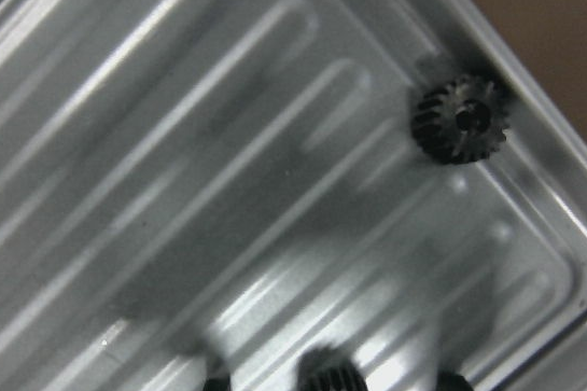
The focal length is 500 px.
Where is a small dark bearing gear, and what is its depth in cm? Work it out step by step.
Position in the image: (460, 124)
Opposite edges: (442, 87), (479, 159)
Size in pixels = sqrt((479 - 442)^2 + (159 - 87)^2) = 81 px
Physical size ≈ 2.0 cm
Depth = focal length * physical size / size in pixels = 500 * 2.0 / 81 = 12.3 cm
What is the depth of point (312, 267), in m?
0.140
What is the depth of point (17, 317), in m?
0.139
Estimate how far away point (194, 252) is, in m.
0.138
